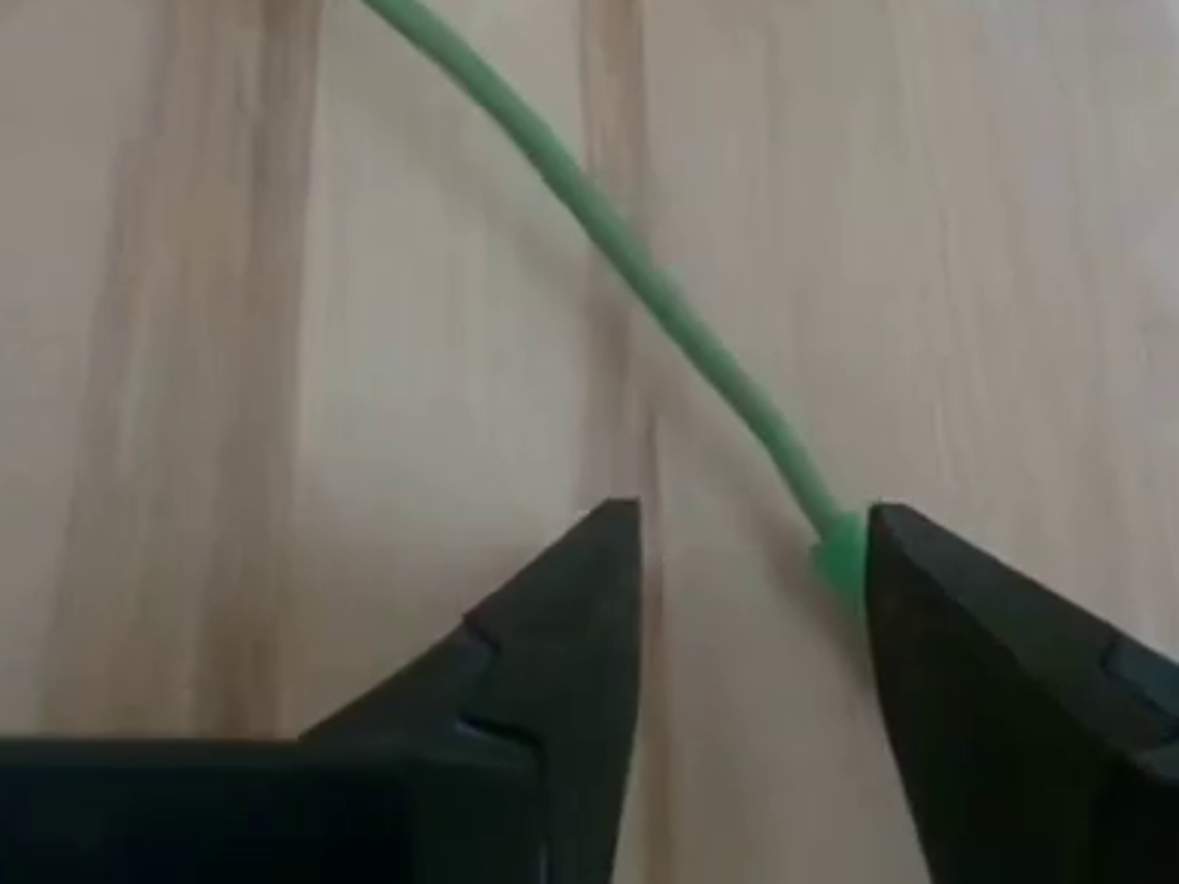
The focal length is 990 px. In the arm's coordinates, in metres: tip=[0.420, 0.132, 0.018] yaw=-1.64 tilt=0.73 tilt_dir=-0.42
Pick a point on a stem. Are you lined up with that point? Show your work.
Stem: pixel (606, 226)
Where the gripper would land if lowered vertically: (685, 562)
Error right in the image ≈ -0.013 m
Error up in the image ≈ 0.047 m
Image right, in the arm's axes = (cos(yaw), sin(yaw)) = (cos(-1.64), sin(-1.64)) = (-0.069, -0.998)
Image up, in the arm's axes = (-sin(yaw), cos(yaw)) = (0.998, -0.069)
Move = error right × image right + error up × image up = -0.013 × (-0.069, -0.998) + 0.047 × (0.998, -0.069) = (0.048, 0.010) m
Target = tip + move = (0.420, 0.132) + (0.048, 0.010) = (0.468, 0.142) m
Length of the move = √(0.048² + 0.010²) = 0.049 m
Lined up (within 0.02 m)? 0.049 ≥ 0.02, so no
